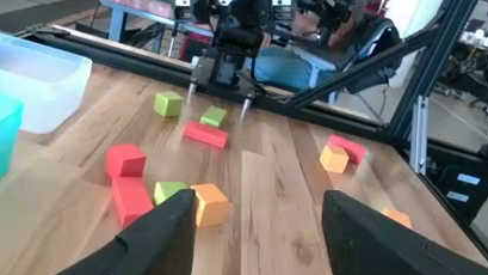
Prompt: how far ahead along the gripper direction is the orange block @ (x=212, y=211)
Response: 23.2 cm.

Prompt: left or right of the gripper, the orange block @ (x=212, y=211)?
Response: Left.

